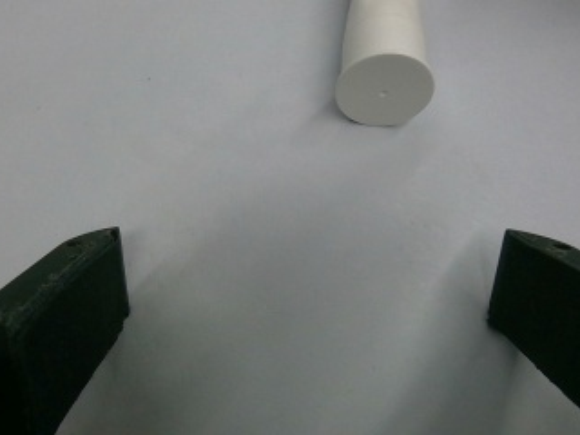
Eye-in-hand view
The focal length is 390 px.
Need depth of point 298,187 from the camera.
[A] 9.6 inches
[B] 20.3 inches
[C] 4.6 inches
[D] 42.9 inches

C

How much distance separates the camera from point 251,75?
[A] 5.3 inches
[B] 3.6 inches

A

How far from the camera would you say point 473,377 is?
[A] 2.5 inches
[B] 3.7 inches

B

